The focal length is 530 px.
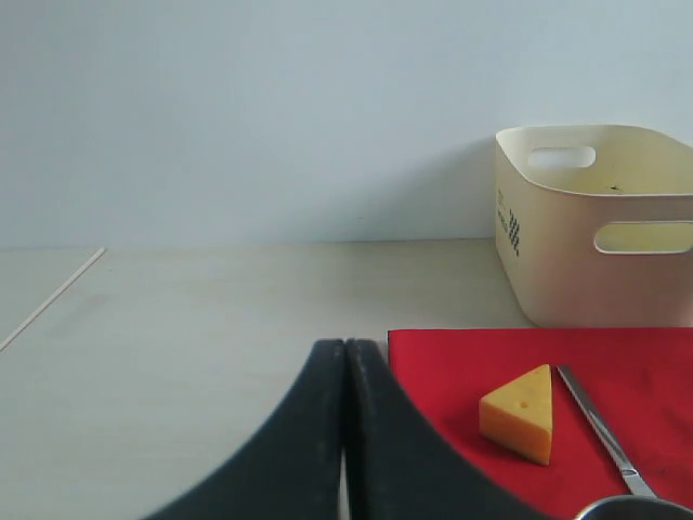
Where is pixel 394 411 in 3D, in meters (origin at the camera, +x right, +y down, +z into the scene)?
(0.008, 0.028, 0.086)

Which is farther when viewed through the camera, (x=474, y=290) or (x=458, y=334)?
(x=474, y=290)

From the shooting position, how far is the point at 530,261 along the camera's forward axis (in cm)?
50.4

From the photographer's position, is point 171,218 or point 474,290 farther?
point 171,218

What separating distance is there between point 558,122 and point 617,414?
360 millimetres

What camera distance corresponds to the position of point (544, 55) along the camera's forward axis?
23.62 inches

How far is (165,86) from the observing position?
25.15 inches

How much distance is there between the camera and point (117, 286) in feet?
2.060

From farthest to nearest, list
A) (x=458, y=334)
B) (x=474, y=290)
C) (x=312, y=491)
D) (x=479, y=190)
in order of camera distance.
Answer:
(x=479, y=190)
(x=474, y=290)
(x=458, y=334)
(x=312, y=491)

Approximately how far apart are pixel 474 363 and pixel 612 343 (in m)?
0.128

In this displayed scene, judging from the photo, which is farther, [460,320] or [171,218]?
[171,218]

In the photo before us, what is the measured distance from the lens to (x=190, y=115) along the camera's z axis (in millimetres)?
652

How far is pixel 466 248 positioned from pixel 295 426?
2.015 feet

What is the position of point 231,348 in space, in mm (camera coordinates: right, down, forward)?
(-106, 106, 502)

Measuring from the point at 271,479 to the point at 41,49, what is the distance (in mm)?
703

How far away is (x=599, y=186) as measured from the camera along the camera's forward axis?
2.157 feet

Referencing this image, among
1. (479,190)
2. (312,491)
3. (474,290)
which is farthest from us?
(479,190)

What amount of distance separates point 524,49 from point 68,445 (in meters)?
0.582

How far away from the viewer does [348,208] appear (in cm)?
69.0

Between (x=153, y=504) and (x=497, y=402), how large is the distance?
0.783ft

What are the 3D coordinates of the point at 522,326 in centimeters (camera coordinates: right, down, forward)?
(17.0, 8.6, 51.1)

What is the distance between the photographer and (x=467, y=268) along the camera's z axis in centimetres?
62.5

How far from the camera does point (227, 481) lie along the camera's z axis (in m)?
0.066
